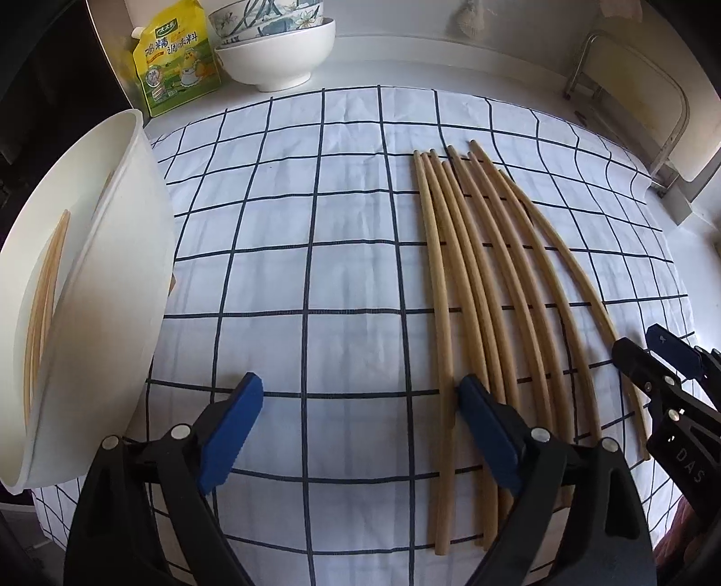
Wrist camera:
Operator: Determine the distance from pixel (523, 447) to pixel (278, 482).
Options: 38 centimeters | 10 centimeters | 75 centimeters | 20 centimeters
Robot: 10 centimeters
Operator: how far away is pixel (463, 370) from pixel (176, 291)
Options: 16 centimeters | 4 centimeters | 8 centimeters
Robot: 16 centimeters
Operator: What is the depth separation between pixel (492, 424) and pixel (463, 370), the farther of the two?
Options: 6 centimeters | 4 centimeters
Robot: 4 centimeters
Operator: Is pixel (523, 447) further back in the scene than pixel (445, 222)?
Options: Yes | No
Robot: No
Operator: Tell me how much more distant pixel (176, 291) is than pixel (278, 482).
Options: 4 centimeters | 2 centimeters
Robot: 4 centimeters
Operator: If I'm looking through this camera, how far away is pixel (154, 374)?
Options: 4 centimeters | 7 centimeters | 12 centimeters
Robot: 12 centimeters
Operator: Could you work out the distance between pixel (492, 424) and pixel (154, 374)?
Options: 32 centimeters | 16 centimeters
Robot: 16 centimeters
